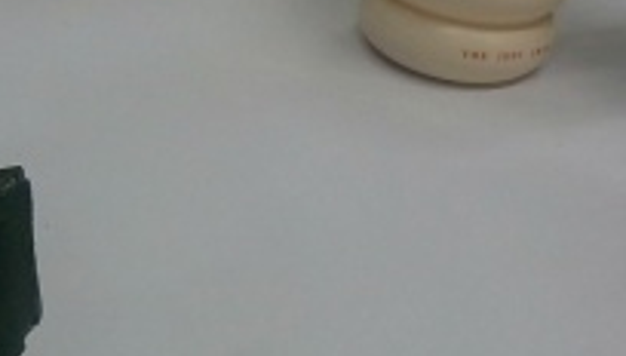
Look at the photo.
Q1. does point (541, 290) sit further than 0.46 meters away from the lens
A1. No

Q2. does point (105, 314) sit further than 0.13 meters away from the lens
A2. Yes

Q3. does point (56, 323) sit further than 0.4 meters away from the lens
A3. No

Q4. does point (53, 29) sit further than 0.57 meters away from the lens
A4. No

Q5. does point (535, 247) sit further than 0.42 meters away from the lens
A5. No

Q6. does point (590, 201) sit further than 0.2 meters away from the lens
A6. Yes

